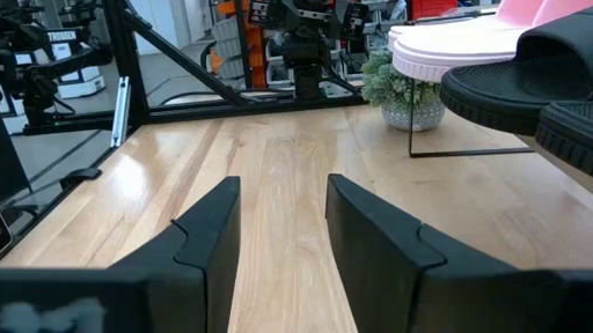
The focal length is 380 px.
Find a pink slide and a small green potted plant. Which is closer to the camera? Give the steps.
Pink slide: at (438, 47), depth ≈ 29.8 cm
Small green potted plant: at (387, 88), depth ≈ 53.7 cm
Depths: 29.8 < 53.7
Closer to the camera: pink slide
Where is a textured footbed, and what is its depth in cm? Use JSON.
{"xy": [575, 134], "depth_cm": 14.9}
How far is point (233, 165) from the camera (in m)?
0.554
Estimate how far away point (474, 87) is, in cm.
20.9
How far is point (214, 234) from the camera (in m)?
0.069
